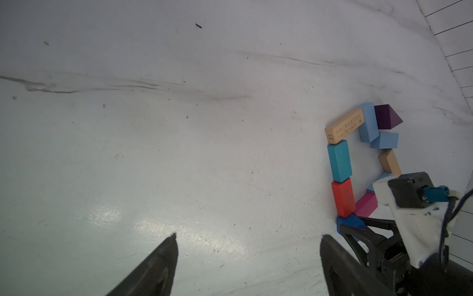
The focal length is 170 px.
How far should you strafe to line up with the teal block at (x=339, y=164)? In inches, please.
6.2 in to the right
For this image, determine the depth of the teal block at (x=339, y=164). In inches, please.
10.5 in
